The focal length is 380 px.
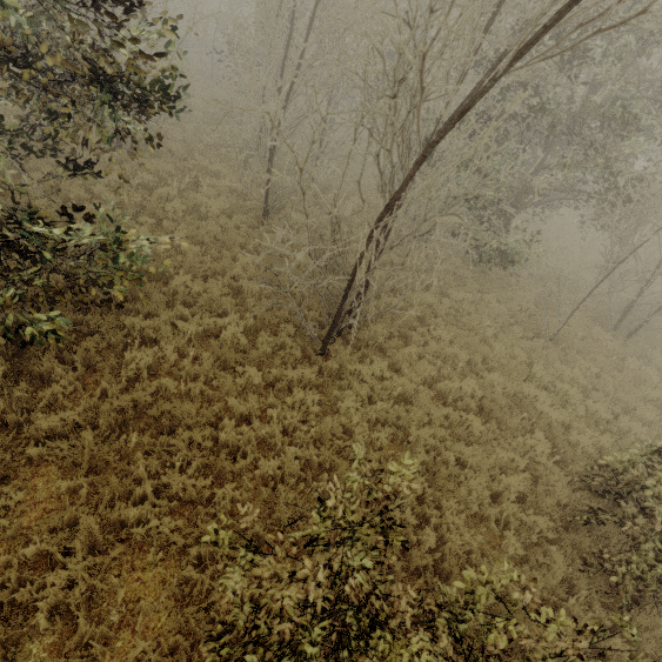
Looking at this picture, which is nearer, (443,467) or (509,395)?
(443,467)

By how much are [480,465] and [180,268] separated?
768 centimetres

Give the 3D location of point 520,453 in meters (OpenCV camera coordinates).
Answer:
(3.95, 2.56, 7.63)

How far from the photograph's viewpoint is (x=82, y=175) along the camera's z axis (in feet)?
20.5

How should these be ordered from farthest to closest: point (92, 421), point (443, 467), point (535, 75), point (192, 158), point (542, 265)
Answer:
point (542, 265), point (192, 158), point (535, 75), point (443, 467), point (92, 421)

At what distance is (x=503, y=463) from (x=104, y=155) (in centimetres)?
1384

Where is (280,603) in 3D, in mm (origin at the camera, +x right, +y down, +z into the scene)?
(-247, 1350, 1840)

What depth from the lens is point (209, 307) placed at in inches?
329

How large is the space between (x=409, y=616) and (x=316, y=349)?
5.91m

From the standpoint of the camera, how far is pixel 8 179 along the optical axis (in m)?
5.68

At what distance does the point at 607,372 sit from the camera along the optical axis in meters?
10.7

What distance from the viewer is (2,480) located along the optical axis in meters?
4.90

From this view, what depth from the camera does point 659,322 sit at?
1485 cm

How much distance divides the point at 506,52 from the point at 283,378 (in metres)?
6.05

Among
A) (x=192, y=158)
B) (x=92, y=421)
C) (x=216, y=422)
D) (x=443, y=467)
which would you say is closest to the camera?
(x=92, y=421)

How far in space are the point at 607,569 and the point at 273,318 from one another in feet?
24.1

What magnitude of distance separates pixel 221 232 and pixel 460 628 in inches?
417

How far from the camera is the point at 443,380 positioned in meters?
8.85

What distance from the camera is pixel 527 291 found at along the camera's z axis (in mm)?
14035

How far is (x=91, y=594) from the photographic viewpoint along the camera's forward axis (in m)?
4.12

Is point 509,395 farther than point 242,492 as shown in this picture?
Yes

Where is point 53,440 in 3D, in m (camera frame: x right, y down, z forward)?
(-3.67, 1.46, 5.11)

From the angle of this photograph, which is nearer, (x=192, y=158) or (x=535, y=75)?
(x=535, y=75)
